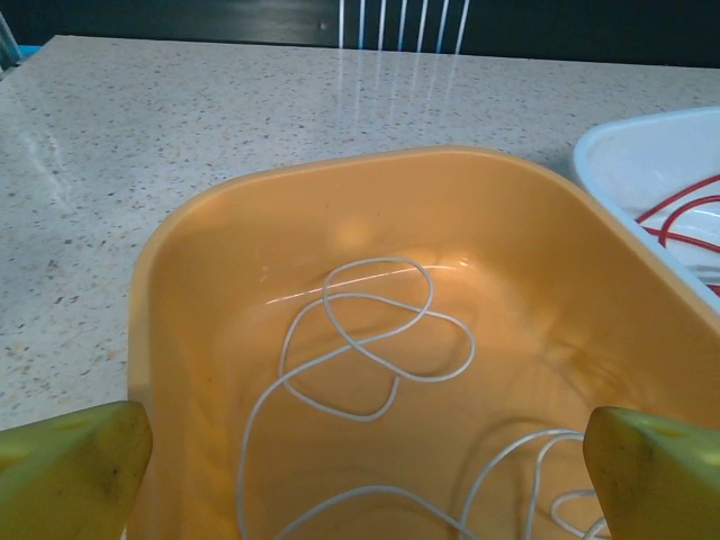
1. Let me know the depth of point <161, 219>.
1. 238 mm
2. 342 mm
1
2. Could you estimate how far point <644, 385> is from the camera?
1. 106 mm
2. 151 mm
2
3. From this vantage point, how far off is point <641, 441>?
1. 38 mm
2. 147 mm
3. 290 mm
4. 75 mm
4
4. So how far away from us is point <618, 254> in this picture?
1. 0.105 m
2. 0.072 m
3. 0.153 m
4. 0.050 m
3
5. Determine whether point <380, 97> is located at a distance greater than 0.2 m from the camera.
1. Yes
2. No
1
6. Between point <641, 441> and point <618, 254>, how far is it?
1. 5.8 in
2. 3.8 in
2
